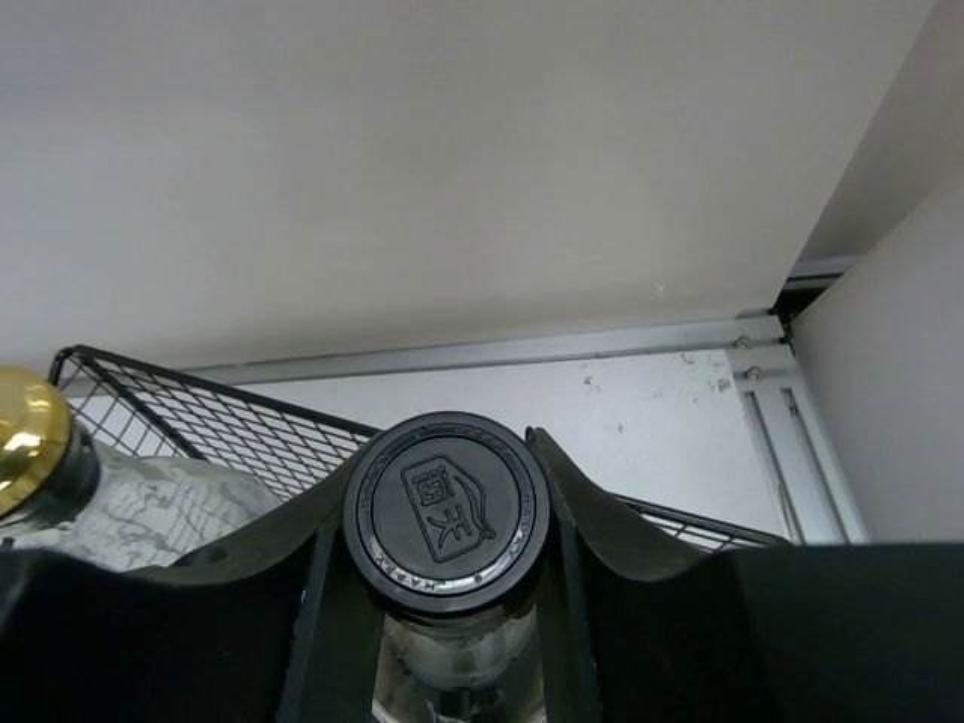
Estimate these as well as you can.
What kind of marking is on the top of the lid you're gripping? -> Raised Chinese characters in an outlined frame
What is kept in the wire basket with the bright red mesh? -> The basket's mesh is black, not red; it holds bottles.
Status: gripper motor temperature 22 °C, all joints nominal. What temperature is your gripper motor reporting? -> 22 °C
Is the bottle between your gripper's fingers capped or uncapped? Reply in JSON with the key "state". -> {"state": "capped"}
